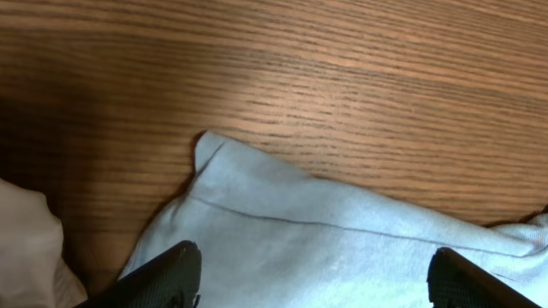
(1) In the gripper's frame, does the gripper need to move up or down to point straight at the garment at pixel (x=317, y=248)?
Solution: down
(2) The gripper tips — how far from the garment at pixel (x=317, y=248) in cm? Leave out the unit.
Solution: 7.2
